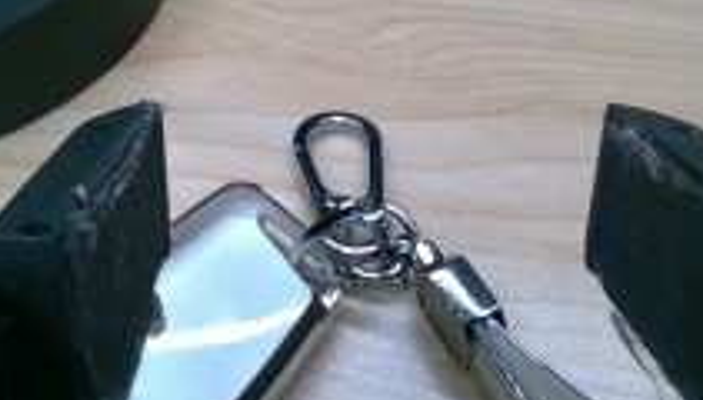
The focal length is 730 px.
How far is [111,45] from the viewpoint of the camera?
0.192 metres

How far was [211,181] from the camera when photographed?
0.568 ft

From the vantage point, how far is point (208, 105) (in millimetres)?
188

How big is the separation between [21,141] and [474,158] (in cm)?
11.4

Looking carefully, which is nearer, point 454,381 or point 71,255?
point 71,255

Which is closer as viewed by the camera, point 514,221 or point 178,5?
point 514,221

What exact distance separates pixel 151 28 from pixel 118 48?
0.015 meters

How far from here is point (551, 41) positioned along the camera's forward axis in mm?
203

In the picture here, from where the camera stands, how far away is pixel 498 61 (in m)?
0.198

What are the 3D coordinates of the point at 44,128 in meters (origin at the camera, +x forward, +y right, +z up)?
(0.183, -0.079, 0.019)

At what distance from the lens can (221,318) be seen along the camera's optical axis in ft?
0.465

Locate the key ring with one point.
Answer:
[351, 231]

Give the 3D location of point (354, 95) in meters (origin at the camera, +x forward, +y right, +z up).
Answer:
(0.190, 0.001, 0.028)

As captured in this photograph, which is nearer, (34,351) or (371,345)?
(34,351)

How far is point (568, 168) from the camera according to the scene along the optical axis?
17.6 centimetres

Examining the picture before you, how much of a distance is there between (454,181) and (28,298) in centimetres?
11.9

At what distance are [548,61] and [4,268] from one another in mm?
162

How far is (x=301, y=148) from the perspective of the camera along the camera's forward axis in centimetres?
17.5
